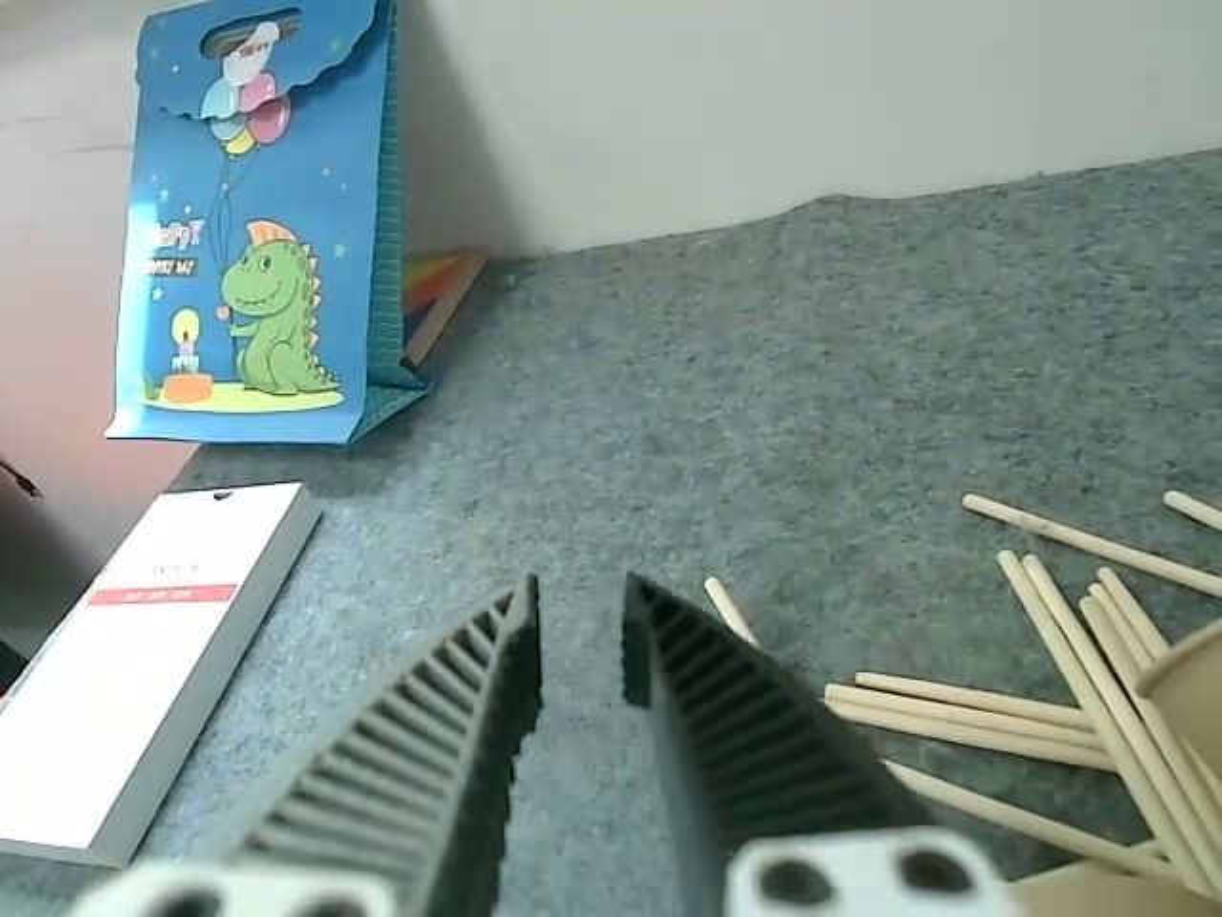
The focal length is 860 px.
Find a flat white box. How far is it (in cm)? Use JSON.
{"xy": [136, 669], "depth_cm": 38.5}
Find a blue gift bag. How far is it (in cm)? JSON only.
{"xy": [258, 220], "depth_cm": 48.6}
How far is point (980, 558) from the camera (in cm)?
30.8
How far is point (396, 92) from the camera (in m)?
0.469
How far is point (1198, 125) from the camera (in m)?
0.418
